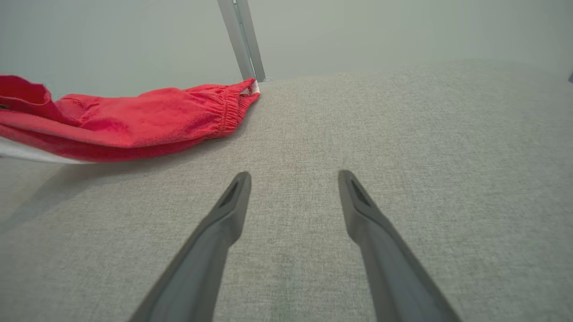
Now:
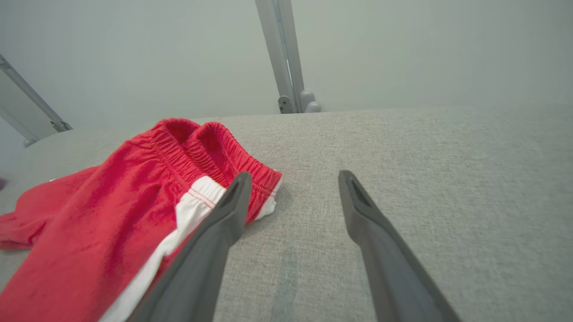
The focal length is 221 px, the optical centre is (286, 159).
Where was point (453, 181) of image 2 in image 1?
[348, 96]
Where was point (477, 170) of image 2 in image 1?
[364, 90]
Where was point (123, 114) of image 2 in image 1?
hidden
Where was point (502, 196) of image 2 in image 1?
[374, 99]
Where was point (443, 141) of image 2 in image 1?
[349, 81]
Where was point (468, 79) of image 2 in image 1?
[392, 61]
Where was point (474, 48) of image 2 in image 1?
[392, 36]
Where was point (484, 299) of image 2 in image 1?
[353, 136]
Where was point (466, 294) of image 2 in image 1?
[345, 135]
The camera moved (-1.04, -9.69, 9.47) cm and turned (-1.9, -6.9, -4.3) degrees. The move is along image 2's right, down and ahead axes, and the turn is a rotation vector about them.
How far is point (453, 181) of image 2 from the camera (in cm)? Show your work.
In image 1: (348, 96)
Lens distortion: small
Without the rotation = (348, 96) rotated by (1.9, 6.9, 4.3) degrees = (384, 91)
Parallax in y = 91 - 181 = -90 px
Pixels from centre = 91 - 159 = -68 px
Depth = (focal length × move down - pixels from centre × move ahead) / parallax = (221 × (-9.69) - (-68) × 9.47) / (-90) = (-2141.49 - (-643.96)) / (-90) = -1497.53 / (-90) = 16.6 cm
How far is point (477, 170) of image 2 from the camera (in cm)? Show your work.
In image 1: (364, 90)
Lens distortion: small
Without the rotation = (364, 90) rotated by (1.9, 6.9, 4.3) degrees = (402, 85)
Parallax in y = 85 - 170 = -85 px
Pixels from centre = 85 - 159 = -74 px
Depth = (focal length × move down - pixels from centre × move ahead) / parallax = (221 × (-9.69) - (-74) × 9.47) / (-85) = (-2141.49 - (-700.78)) / (-85) = -1440.71 / (-85) = 16.9 cm
